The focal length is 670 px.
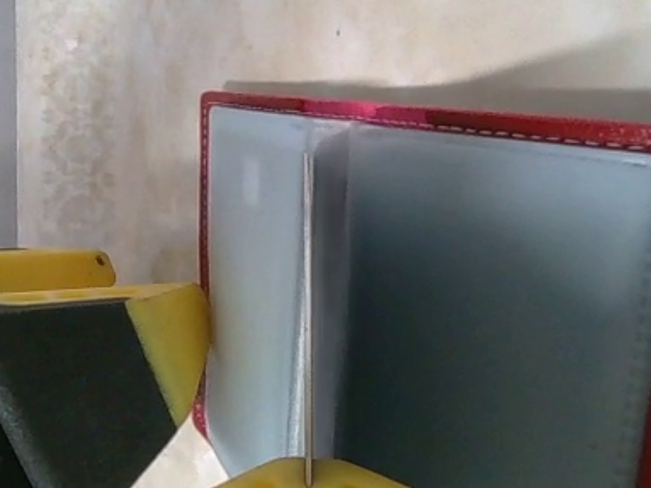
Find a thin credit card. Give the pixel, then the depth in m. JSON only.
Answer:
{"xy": [308, 320], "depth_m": 0.134}

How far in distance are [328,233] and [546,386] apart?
56mm

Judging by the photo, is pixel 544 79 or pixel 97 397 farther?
pixel 97 397

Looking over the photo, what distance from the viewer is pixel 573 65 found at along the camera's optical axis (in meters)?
0.095

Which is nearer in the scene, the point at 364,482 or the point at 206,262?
the point at 364,482

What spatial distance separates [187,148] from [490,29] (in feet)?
0.445

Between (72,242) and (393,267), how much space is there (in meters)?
0.308

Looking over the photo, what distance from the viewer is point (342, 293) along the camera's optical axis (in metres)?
0.132

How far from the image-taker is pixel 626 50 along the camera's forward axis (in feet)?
0.290

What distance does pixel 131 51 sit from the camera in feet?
0.898

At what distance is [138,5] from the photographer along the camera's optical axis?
10.48 inches

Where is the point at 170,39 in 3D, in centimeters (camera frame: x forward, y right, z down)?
(23.4, -5.5, -7.2)

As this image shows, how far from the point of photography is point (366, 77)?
137 mm

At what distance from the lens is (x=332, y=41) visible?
147 millimetres

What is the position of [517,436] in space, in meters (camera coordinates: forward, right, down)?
(0.094, 0.027, 0.027)

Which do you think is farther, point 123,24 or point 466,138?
point 123,24

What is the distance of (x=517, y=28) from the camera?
0.104 metres

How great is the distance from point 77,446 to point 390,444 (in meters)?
0.074
